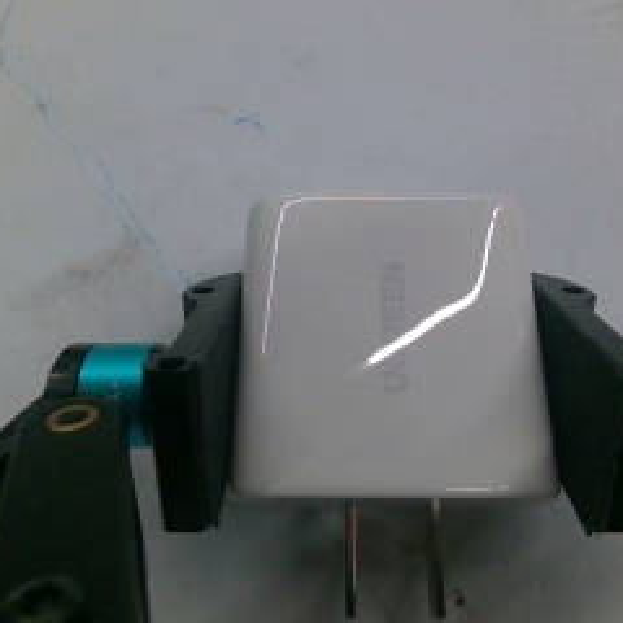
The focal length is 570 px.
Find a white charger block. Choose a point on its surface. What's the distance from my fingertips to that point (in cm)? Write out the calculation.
Where the fingertips would meet: at (380, 348), depth ≈ 11.4 cm
White charger block: at (390, 395), depth ≈ 8.4 cm
Ahead = object depth − fingertip depth = 8.4 − 11.4 = -3.0 cm
Right of the fingertips ≈ -0.1 cm
Down from the fingertips ≈ 0.5 cm
Total distance = √(ahead² + right² + down²) = √((-3.0)² + (-0.1)² + 0.5²) = 3.0 cm
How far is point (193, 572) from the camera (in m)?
0.098
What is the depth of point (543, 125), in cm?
13.1
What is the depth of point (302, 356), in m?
0.086
